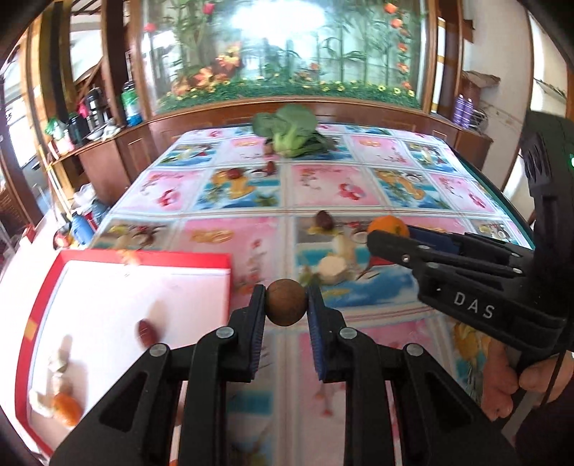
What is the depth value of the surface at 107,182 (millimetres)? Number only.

1139

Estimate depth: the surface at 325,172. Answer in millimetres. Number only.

361

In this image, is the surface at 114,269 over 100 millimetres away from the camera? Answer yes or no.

Yes

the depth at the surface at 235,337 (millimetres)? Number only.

75

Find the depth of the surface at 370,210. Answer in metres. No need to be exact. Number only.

0.29

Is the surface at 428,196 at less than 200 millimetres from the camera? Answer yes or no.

No

